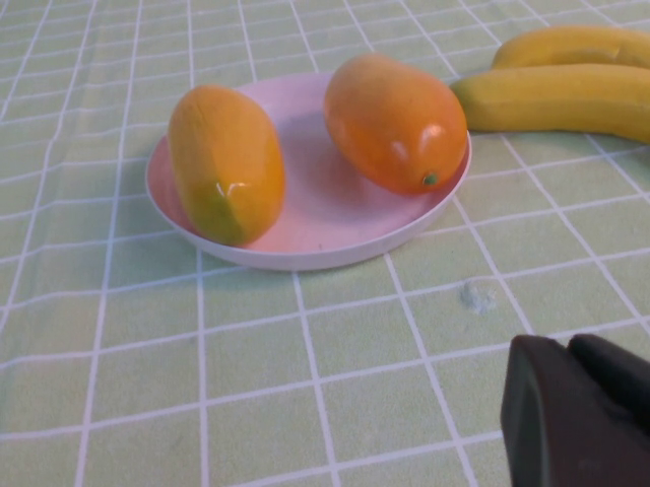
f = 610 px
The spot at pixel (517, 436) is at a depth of 10.4 cm.
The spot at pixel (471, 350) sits 27.8 cm from the camera.
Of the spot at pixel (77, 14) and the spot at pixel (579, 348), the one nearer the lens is the spot at pixel (579, 348).
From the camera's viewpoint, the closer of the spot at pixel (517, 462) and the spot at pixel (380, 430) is the spot at pixel (517, 462).
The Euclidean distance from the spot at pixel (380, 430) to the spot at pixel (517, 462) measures 15.4 cm.
